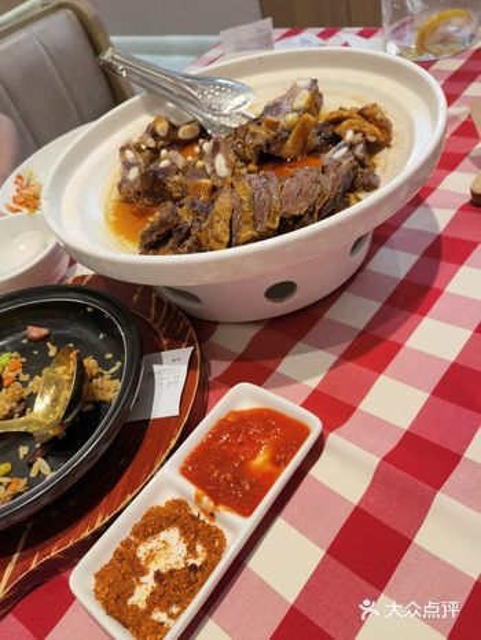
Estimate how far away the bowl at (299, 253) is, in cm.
43.6
